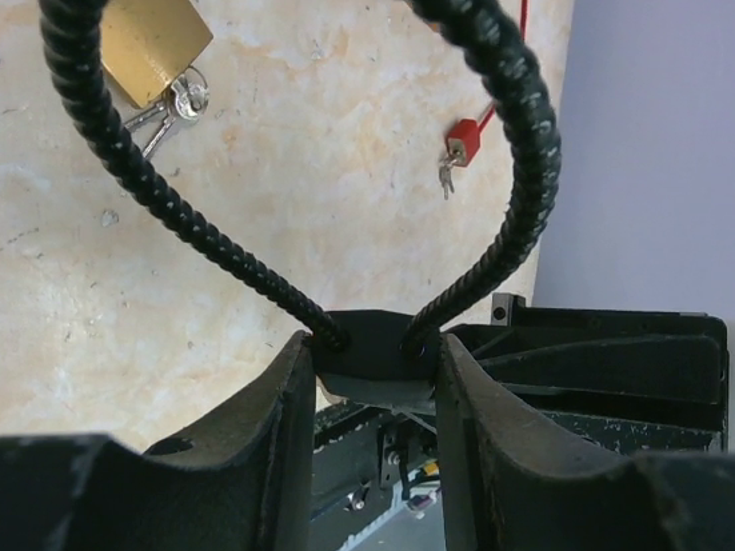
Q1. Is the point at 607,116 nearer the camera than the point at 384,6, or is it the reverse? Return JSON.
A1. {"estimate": "point at 384,6"}

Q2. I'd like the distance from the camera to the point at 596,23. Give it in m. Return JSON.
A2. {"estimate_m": 0.676}

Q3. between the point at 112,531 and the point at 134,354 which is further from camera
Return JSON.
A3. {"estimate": "point at 134,354"}

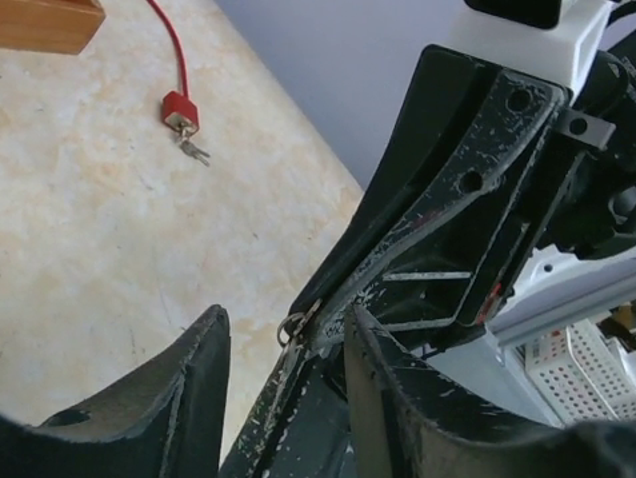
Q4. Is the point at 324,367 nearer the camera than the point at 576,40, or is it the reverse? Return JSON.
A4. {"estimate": "point at 576,40"}

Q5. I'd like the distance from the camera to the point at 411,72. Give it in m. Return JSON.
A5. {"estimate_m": 0.713}

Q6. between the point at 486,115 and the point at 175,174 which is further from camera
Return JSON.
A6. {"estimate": "point at 175,174"}

